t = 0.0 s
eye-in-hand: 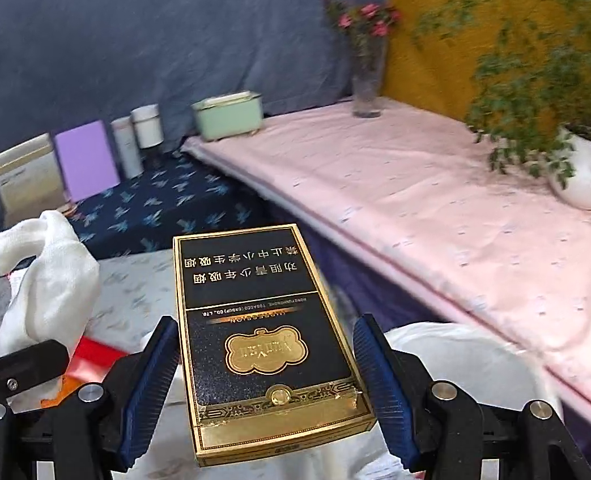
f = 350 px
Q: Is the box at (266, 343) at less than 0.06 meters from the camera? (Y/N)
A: N
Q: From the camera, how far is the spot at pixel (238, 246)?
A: 0.140 meters
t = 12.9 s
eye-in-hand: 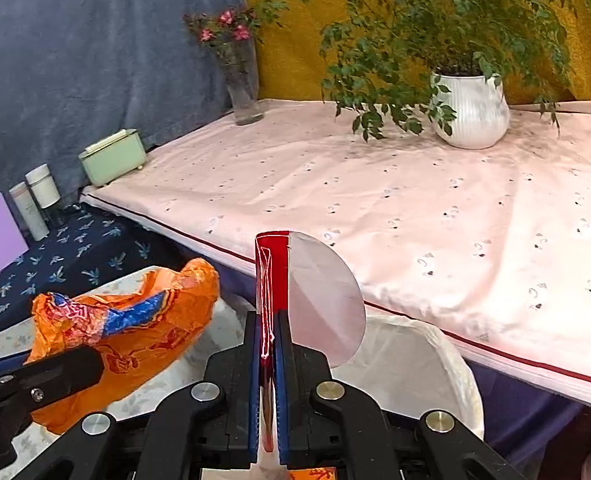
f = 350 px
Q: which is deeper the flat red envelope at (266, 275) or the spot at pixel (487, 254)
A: The spot at pixel (487, 254)
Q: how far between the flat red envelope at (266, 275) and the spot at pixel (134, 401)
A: 0.284 meters
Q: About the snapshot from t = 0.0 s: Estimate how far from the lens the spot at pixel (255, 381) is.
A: 0.099 meters
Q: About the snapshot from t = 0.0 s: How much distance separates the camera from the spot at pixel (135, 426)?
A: 0.068 meters
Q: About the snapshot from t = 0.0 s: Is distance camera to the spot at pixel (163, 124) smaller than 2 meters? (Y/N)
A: Y
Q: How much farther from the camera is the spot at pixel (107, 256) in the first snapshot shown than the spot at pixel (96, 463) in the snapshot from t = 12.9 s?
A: 0.660 meters
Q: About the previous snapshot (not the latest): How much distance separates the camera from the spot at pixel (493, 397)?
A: 0.346 meters
